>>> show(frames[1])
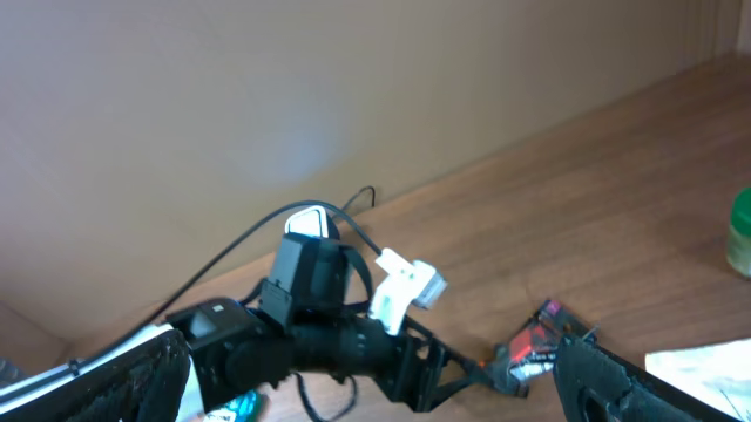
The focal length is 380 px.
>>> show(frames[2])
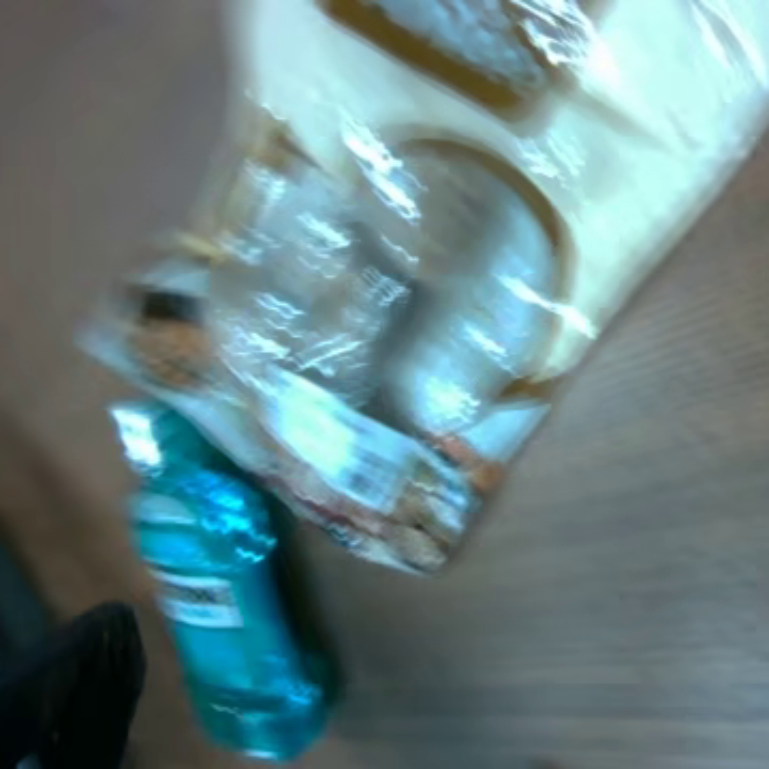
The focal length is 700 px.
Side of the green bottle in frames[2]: left.
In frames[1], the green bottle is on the right.
